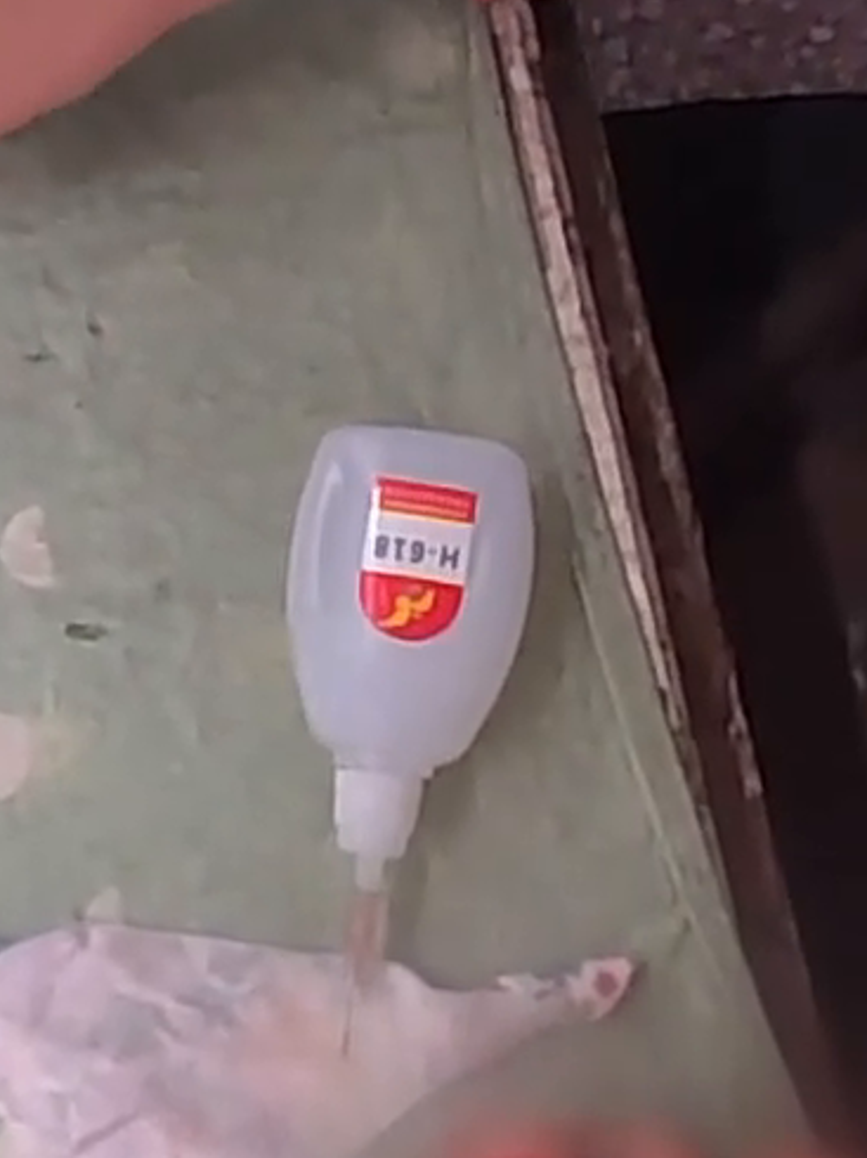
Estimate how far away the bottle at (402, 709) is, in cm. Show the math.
Edges: (359, 424), (359, 1001)
Actual size ~ 11.0 cm
Size in pixels = 1001 - 424 = 577 px
Focal length ~ 1620 px
Distance = focal length * actual size / size in pixels = 1620 * 11.0 / 577 = 30.9 cm
